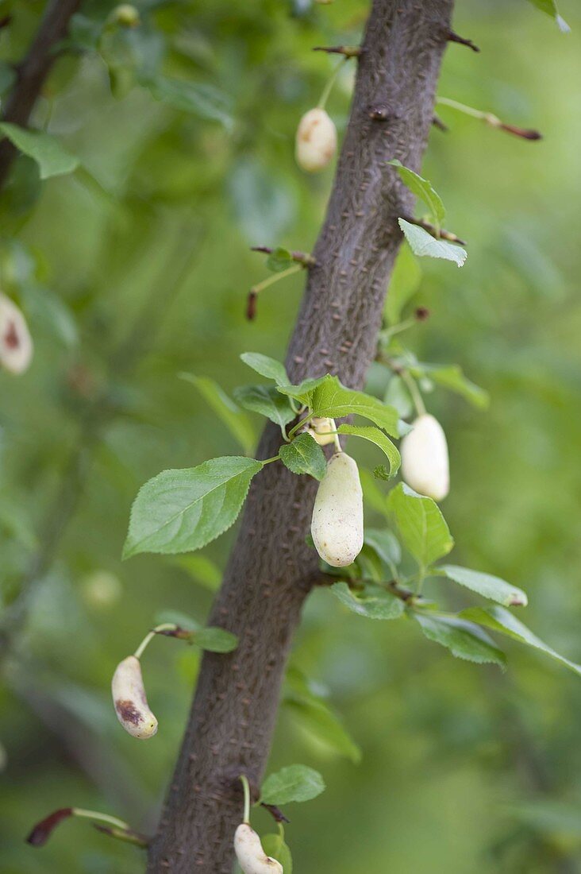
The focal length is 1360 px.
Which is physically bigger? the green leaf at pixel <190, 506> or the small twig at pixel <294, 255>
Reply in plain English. Regardless of how they appear in the image, the bigger of the green leaf at pixel <190, 506> and the small twig at pixel <294, 255> is the green leaf.
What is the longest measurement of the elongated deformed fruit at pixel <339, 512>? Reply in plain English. End to end, the elongated deformed fruit at pixel <339, 512> spans about 4.0 cm.
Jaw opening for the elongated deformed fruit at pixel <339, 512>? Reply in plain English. The breadth of the elongated deformed fruit at pixel <339, 512> is about 1.7 cm.
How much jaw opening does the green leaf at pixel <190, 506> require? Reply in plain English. The green leaf at pixel <190, 506> has a width of 2.8 cm.
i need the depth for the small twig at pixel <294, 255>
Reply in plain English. The camera is separated from the small twig at pixel <294, 255> by 52.1 cm.
